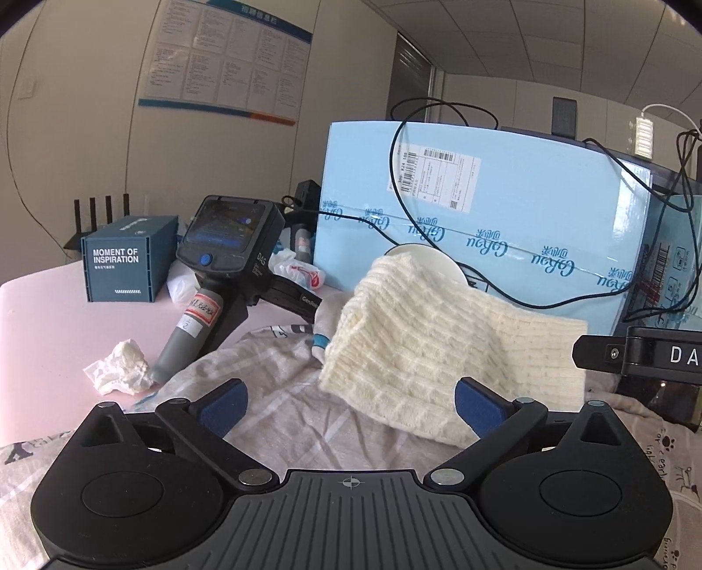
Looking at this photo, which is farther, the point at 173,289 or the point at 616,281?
the point at 173,289

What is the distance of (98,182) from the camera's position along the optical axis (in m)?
1.102

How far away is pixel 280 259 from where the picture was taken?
1.639ft

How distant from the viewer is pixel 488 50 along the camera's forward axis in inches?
95.66

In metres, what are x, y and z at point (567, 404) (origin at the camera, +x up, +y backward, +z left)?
(-0.087, -0.229, -0.184)

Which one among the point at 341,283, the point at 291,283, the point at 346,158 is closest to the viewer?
the point at 291,283

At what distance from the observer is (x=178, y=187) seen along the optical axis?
4.892 feet

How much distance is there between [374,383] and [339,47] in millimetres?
2733

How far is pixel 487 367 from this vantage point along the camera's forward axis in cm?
24.6

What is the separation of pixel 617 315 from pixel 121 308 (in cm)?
60.8

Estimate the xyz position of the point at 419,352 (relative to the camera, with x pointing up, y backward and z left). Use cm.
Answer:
(-3.9, -24.9, -5.1)

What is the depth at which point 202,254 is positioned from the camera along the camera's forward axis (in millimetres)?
260

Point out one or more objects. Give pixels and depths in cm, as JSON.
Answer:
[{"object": "pale checked cloth", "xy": [281, 395], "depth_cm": 23.7}, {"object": "dark blue box", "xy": [127, 259], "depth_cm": 35.5}, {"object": "cream waffle-knit garment", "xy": [443, 351], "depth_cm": 24.9}, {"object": "big light-blue carton", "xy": [474, 237], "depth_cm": 38.1}]

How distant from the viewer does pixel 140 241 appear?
0.355 meters

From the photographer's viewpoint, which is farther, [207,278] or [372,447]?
[207,278]

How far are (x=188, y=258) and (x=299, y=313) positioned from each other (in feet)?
0.387

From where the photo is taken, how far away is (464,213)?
0.382 m

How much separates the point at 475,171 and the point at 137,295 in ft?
1.526
